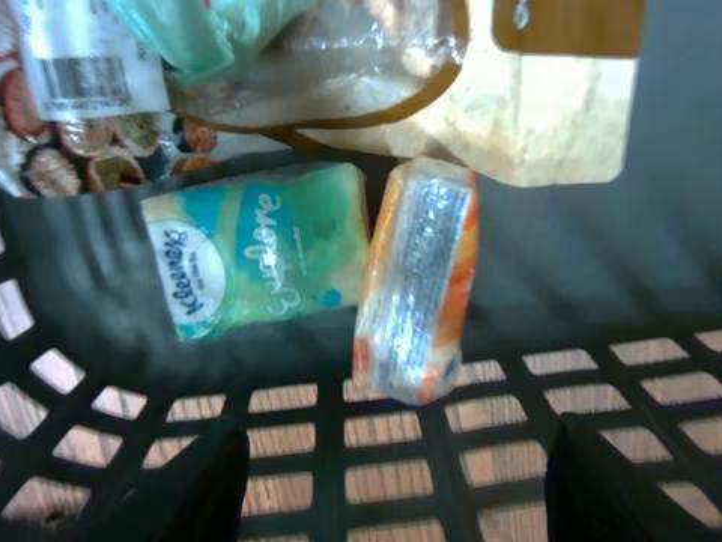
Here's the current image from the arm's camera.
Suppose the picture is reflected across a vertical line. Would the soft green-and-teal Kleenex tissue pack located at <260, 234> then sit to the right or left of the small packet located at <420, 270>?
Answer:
Right.
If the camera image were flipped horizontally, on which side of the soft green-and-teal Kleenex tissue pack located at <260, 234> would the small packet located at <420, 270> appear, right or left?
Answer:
Left.
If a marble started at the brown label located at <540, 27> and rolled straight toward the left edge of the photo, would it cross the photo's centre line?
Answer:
Yes.
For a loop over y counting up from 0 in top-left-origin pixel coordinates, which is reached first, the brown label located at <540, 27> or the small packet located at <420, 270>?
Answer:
The brown label.
